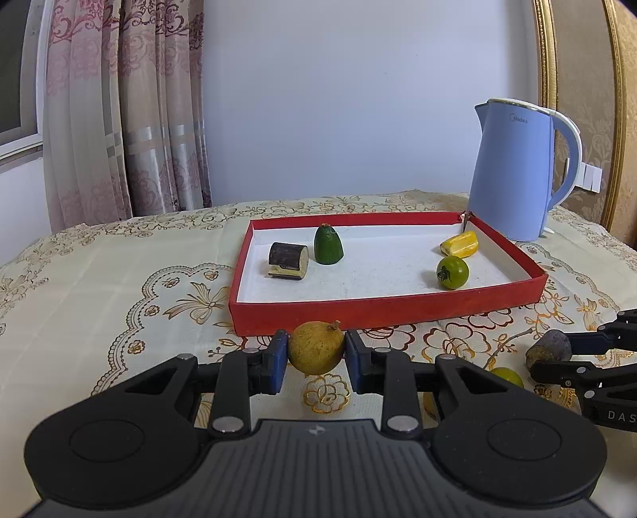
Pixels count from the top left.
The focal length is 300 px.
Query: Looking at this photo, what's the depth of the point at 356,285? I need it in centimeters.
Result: 29.9 centimeters
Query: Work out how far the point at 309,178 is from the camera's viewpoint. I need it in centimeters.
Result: 114.2 centimeters
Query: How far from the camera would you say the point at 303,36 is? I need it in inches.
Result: 34.2 inches
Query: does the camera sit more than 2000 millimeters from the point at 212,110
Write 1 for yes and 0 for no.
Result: 0
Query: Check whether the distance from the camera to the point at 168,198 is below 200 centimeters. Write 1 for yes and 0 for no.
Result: 1
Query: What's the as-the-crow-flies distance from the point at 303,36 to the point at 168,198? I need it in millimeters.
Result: 766 millimeters
